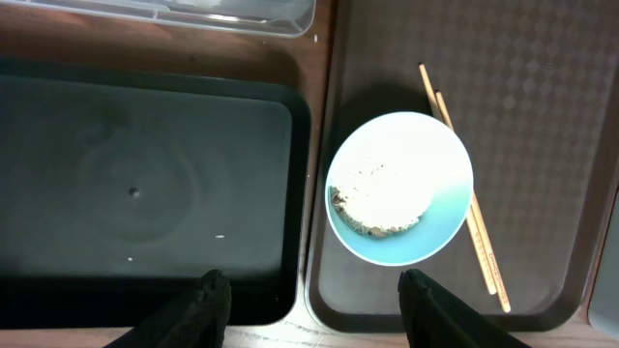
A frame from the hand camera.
<question>Which way, left or right, should the black tray at (151,164) be dragged across the image to reach the bowl at (409,134)?
[A] right
[B] left</question>
<answer>A</answer>
<question>Does forward motion of 10 cm put the gripper's fingertips on the near side of the point level with the bowl at (409,134)?
[A] No
[B] Yes</question>
<answer>B</answer>
